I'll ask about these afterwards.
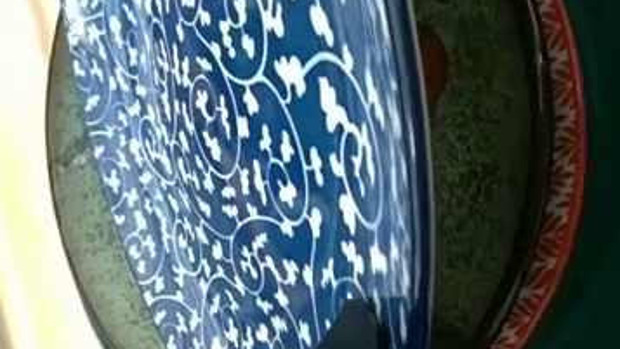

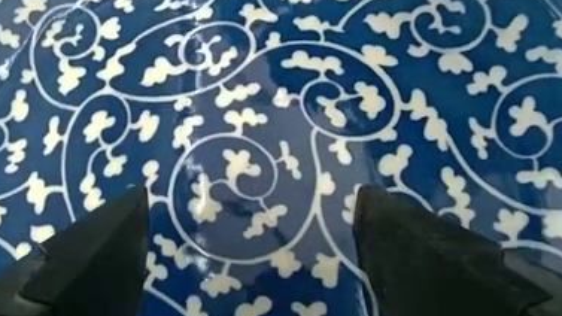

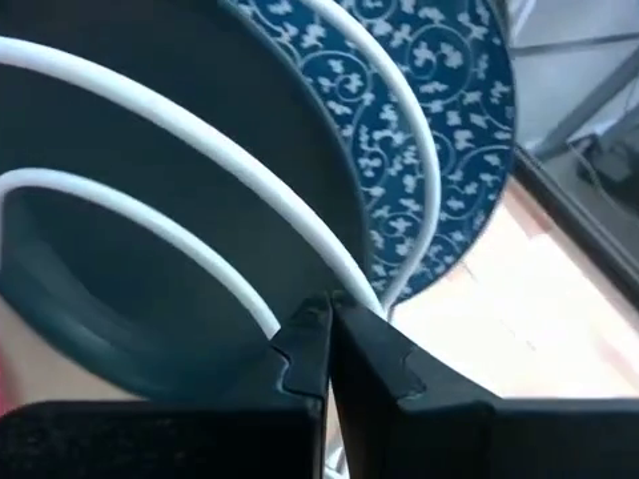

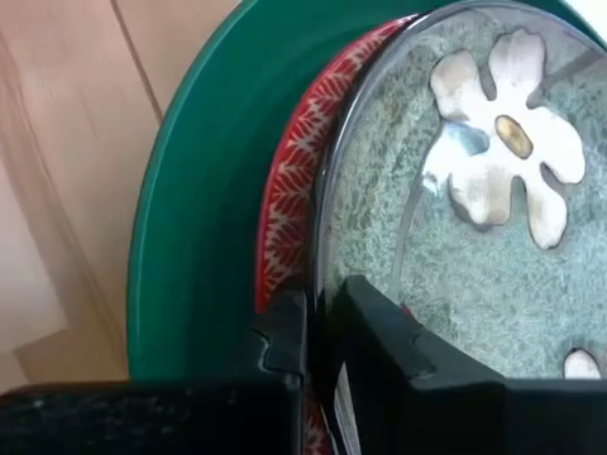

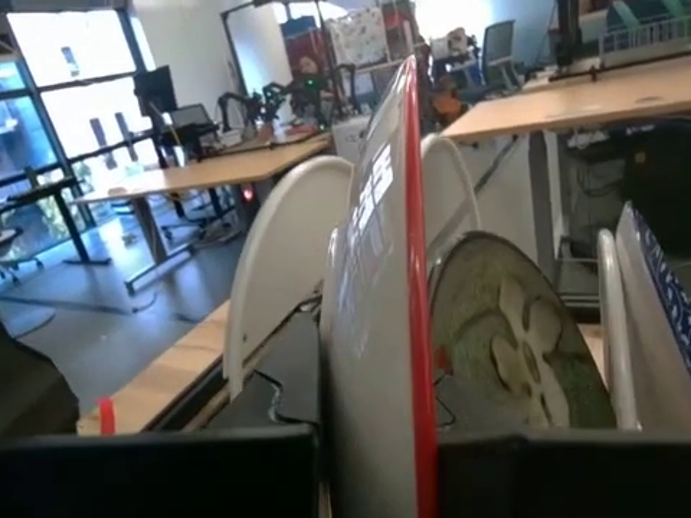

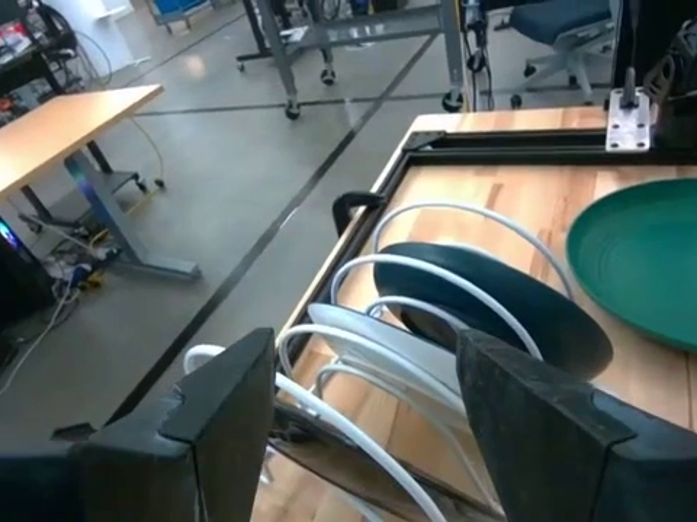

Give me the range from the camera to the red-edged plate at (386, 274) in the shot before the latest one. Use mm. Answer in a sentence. The depth is 67 millimetres.
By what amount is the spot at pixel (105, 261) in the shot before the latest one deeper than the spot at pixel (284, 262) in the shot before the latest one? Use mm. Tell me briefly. Approximately 3848 millimetres.
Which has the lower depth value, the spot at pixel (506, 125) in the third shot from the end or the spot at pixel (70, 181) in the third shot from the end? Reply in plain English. The spot at pixel (70, 181) in the third shot from the end, by the look of it.
